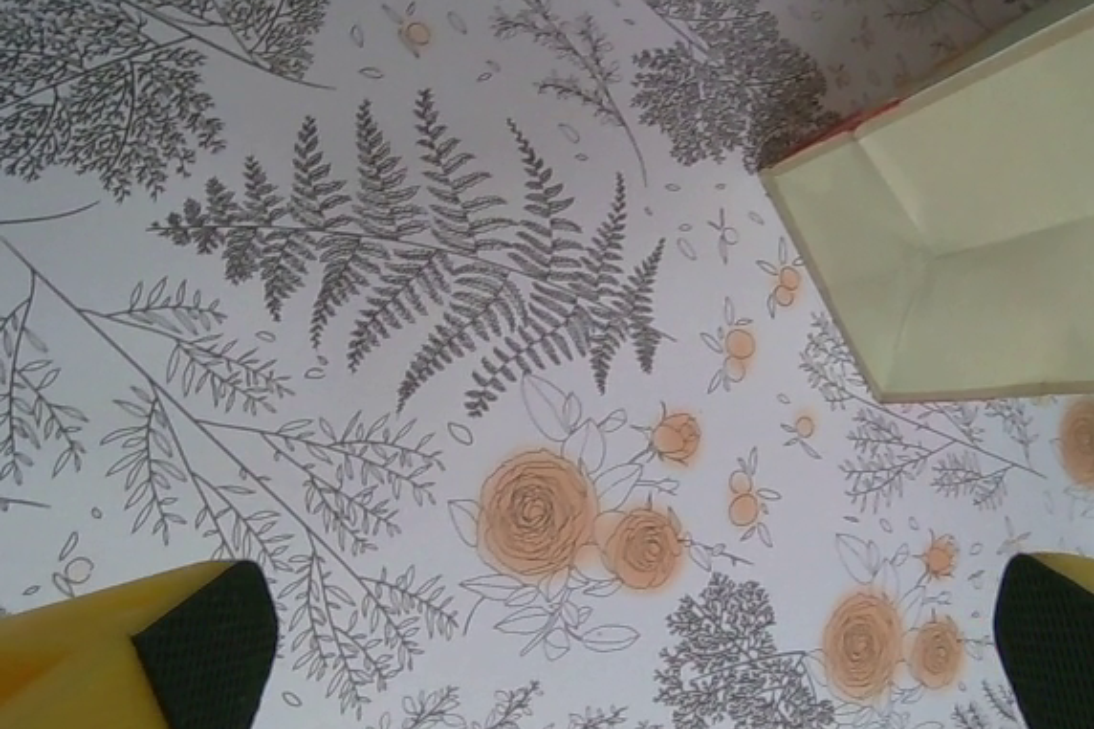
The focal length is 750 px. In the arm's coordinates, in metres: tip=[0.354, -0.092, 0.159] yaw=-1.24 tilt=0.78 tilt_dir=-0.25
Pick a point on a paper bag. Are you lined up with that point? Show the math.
Paper bag: pixel (1014, 232)
Spot straight below the gripper: (397, 513)
Offset right in the picture ≈ 0.160 m
Offset up in the picture ≈ 0.081 m
Picture right, in the arm's axes = (cos(yaw), sin(yaw)) = (cos(-1.24), sin(-1.24)) = (0.325, -0.946)
Picture up, in the arm's axes = (-sin(yaw), cos(yaw)) = (0.946, 0.325)
Move = offset right · picture right + offset up · picture up = 0.160 · (0.325, -0.946) + 0.081 · (0.946, 0.325) = (0.129, -0.125) m
New position = tip + move = (0.354, -0.092) + (0.129, -0.125) = (0.483, -0.217) m
Distance to move = √(0.129² + (-0.125)²) = 0.180 m
Lined up (within 0.02 m)? 0.180 ≥ 0.02, so no
